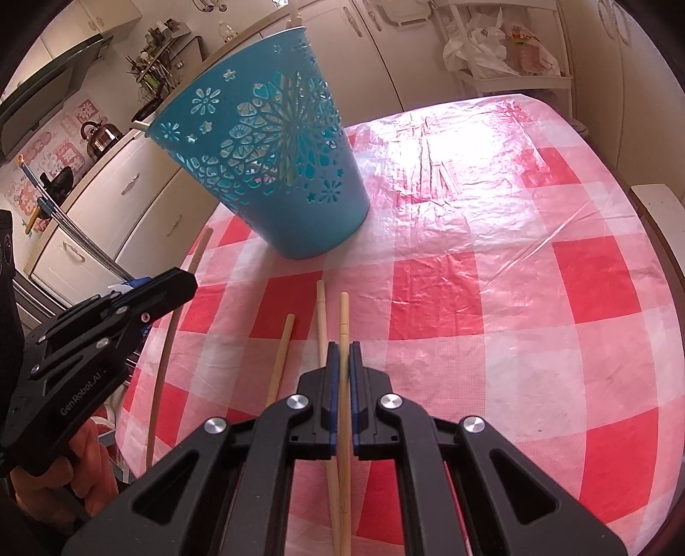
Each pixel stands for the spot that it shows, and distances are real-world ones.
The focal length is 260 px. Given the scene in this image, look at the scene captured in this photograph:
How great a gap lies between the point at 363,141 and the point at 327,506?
360mm

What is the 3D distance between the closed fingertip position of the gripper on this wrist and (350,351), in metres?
0.015

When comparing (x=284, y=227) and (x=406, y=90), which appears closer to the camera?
(x=284, y=227)

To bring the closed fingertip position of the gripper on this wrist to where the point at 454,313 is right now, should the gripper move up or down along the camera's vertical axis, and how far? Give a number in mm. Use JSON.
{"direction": "up", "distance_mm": 21}

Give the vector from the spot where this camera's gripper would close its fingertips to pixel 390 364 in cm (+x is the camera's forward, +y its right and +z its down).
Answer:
(1.1, 2.4, 0.7)

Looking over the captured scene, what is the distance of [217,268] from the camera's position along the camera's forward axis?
0.897ft

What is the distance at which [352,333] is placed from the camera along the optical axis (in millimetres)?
162

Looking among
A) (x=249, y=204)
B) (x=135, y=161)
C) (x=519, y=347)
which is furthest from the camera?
(x=135, y=161)

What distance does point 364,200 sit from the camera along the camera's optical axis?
21.0 cm

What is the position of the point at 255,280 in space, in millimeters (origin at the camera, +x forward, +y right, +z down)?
(232, -81, -6)

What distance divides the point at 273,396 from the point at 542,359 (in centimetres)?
16.1

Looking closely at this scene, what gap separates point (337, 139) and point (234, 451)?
7.16 inches

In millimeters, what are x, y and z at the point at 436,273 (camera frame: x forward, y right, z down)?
(159, 58, -8)

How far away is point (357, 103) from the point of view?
87.9 cm

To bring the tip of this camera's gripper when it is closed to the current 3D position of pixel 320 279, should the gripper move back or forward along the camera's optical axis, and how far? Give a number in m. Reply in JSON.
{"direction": "forward", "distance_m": 0.070}

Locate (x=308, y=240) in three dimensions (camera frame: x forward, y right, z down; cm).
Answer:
(19.9, -2.7, -3.6)

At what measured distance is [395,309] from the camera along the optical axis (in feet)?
0.521

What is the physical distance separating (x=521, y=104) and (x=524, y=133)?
0.084 m

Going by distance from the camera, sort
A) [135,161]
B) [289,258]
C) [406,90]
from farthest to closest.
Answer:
1. [135,161]
2. [406,90]
3. [289,258]

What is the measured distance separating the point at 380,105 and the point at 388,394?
3.619 feet

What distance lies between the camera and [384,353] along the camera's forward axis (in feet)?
0.478

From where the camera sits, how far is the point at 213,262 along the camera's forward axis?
0.285 meters

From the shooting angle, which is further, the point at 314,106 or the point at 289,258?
the point at 289,258

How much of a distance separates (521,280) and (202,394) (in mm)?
246

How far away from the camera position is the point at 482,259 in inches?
5.86

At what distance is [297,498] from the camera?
0.369ft

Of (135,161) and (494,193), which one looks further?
(135,161)
